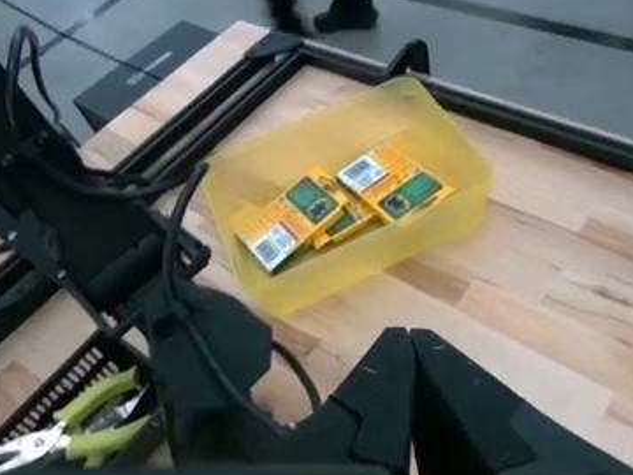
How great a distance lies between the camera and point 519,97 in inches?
81.34

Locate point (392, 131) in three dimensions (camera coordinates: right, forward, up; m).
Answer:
(0.088, 0.651, 0.121)

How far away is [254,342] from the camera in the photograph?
1.080 feet

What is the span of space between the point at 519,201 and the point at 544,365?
0.182 m

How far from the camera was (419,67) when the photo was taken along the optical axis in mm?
739

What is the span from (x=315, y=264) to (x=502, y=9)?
231.3 centimetres

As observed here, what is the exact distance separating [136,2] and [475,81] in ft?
6.289

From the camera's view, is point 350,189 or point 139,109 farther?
point 139,109

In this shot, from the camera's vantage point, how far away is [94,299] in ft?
1.212

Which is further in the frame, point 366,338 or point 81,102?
point 81,102

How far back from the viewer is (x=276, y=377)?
0.517 meters

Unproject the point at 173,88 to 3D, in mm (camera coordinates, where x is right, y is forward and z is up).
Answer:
(-203, 836, 211)

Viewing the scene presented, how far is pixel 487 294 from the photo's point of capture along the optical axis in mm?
519

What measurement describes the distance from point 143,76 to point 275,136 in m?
1.675

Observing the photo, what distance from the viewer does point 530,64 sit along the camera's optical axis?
2174mm

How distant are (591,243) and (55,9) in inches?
134.15

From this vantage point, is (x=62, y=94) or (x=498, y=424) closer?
(x=498, y=424)

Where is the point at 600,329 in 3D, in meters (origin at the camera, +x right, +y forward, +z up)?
(0.243, 0.471, -0.079)

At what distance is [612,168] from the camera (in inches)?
22.61

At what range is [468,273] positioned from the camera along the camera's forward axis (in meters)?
0.537

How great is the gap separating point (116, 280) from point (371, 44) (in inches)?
90.12

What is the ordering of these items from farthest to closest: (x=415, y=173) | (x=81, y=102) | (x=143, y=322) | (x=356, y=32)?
1. (x=356, y=32)
2. (x=81, y=102)
3. (x=415, y=173)
4. (x=143, y=322)

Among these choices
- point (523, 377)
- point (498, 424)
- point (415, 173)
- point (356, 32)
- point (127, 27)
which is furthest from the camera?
point (127, 27)
